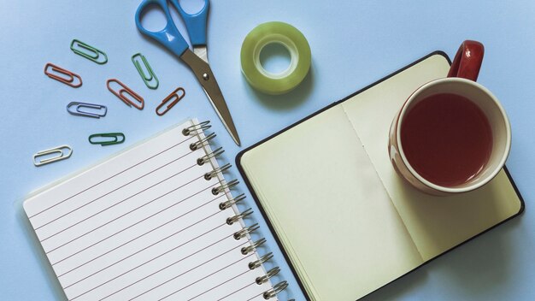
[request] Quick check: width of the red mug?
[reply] ~0.082 metres
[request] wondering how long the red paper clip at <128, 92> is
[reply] ~0.035 metres
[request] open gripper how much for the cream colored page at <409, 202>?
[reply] ~0.087 metres
